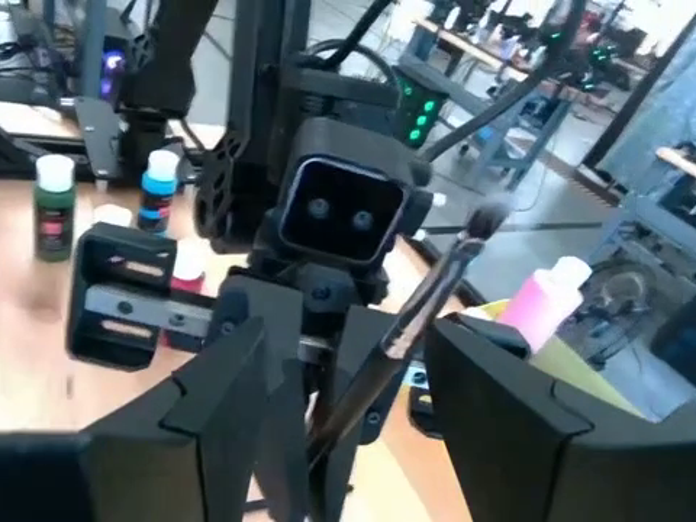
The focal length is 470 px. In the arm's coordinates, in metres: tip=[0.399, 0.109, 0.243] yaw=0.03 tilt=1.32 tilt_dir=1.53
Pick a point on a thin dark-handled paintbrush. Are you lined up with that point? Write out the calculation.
Thin dark-handled paintbrush: at (418, 313)
Spot straight below the gripper: (304, 434)
Error right in the image ≈ 0.005 m
Error up in the image ≈ -0.012 m (as if seen from straight overhead; perspective puts the point's pixel above the landing spot)
Image right, in the arm's axes = (cos(yaw), sin(yaw)) = (cos(0.03), sin(0.03)) = (1.000, 0.030)
Image up, in the arm's axes = (-sin(yaw), cos(yaw)) = (-0.030, 1.000)
Move = error right × image right + error up × image up = 0.005 × (1.000, 0.030) + (-0.012) × (-0.030, 1.000) = (0.005, -0.012) m
Target = tip + move = (0.399, 0.109) + (0.005, -0.012) = (0.404, 0.097) m
Length of the move = √(0.005² + (-0.012)²) = 0.013 m
Lined up (within 0.02 m)? 0.013 < 0.02, so yes
